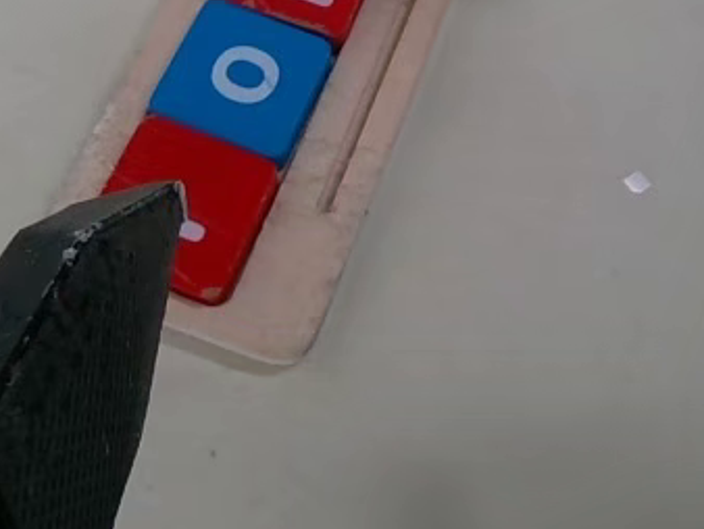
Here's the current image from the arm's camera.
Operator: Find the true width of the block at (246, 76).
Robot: approximately 3.1 centimeters
